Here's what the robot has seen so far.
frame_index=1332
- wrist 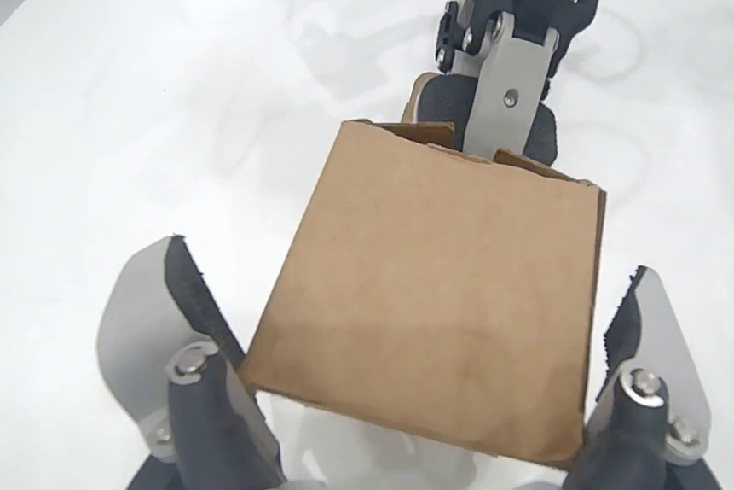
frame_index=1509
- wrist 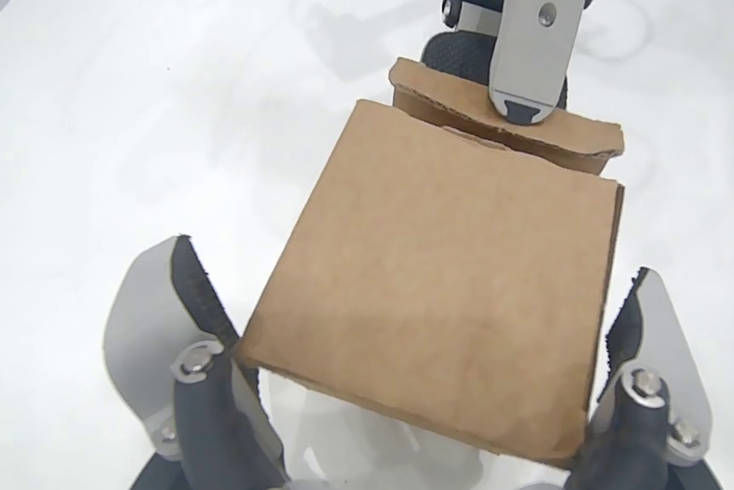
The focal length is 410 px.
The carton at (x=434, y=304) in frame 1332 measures 8.3 centimetres across.
